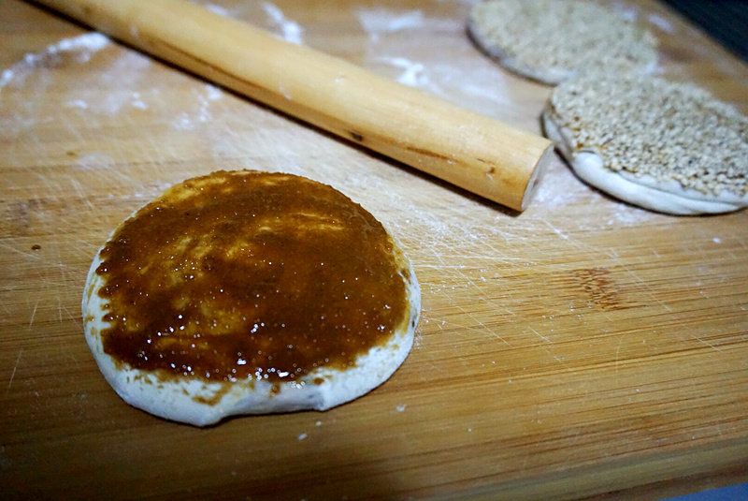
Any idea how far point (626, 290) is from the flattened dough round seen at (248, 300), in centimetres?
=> 12.4 cm
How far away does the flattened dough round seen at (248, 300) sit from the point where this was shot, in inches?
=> 7.9 in
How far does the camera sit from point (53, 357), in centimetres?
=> 20.7 cm
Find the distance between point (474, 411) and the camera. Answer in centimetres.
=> 20.6 cm
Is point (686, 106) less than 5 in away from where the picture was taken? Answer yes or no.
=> no
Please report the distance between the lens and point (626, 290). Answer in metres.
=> 0.239 m
